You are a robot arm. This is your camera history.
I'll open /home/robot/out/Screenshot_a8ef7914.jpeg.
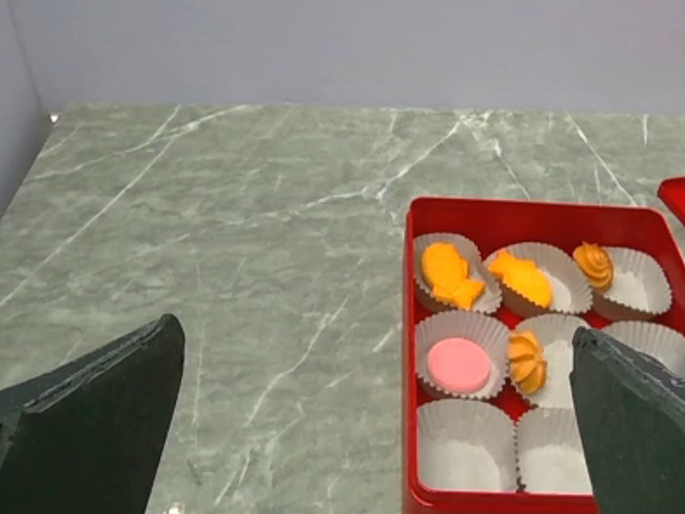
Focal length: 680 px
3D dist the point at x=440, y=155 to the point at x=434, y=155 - 5 mm
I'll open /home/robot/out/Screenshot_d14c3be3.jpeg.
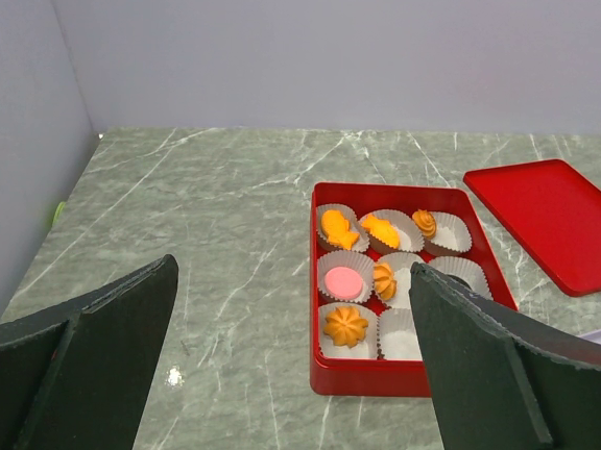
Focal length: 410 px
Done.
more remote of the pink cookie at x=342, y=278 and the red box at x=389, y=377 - the pink cookie
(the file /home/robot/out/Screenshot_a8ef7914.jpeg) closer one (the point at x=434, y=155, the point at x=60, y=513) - the point at x=60, y=513
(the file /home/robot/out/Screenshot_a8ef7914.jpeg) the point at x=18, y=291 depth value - 535 mm
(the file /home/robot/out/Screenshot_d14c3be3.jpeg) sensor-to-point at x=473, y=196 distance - 615 mm
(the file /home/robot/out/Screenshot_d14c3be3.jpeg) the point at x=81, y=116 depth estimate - 675 mm
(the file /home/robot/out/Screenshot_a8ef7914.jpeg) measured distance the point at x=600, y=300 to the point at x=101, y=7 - 537 mm
